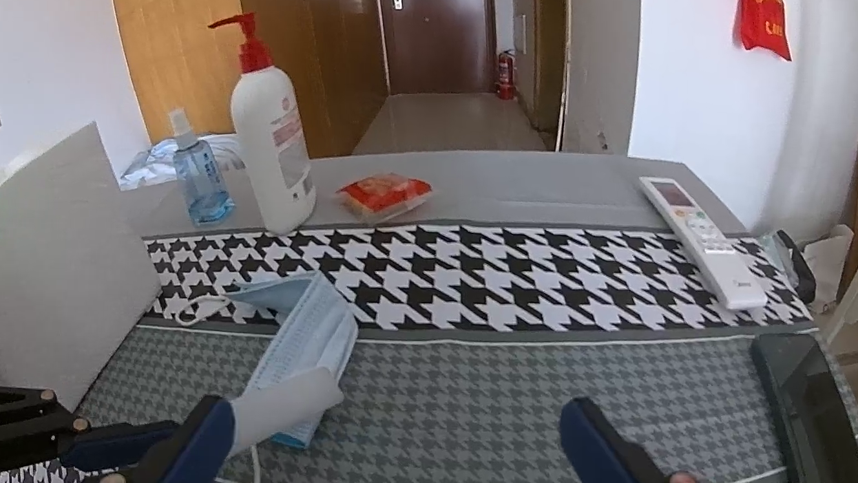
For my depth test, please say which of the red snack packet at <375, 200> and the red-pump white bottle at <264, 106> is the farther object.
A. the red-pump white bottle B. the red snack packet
B
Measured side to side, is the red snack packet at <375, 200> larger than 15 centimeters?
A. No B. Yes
A
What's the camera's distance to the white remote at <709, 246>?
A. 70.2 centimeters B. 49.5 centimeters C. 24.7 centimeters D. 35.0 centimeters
C
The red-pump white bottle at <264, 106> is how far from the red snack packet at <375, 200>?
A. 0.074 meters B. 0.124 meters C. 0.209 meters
B
